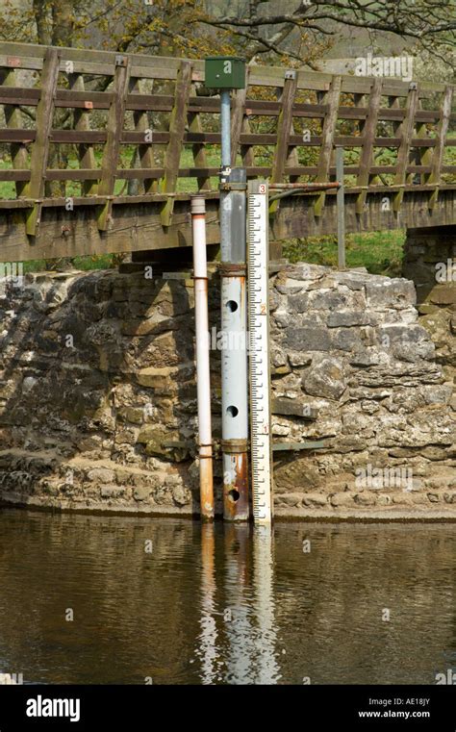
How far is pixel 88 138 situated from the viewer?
1491 cm

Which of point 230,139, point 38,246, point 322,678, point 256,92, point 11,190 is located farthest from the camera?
point 11,190

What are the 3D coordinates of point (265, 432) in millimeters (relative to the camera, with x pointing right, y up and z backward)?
(408, -732, -17000)

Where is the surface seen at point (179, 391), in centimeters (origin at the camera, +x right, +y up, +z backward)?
(-56, -29, -1789)

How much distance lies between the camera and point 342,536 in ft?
53.5

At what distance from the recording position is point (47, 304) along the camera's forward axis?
19.1 meters

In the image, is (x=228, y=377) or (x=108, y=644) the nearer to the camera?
(x=108, y=644)

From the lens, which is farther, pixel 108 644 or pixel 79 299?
pixel 79 299

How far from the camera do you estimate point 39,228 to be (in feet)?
46.9

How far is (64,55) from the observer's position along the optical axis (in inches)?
571

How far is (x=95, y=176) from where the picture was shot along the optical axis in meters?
15.1

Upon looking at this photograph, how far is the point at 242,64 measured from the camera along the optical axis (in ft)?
54.5

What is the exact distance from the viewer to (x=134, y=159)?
17047mm

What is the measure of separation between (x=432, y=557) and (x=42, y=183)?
5277 mm

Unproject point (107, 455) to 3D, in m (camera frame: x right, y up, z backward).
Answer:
(-1.43, -1.06, -18.22)

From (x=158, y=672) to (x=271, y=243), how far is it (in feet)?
24.8

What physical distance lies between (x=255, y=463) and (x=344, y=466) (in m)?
1.12

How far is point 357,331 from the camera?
17797mm

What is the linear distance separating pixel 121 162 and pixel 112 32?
22.2ft

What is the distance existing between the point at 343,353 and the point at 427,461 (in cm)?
156

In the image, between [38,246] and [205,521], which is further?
[205,521]

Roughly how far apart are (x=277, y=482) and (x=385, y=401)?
155cm

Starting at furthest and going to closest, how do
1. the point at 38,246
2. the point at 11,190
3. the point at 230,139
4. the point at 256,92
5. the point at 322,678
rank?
the point at 11,190
the point at 256,92
the point at 230,139
the point at 38,246
the point at 322,678
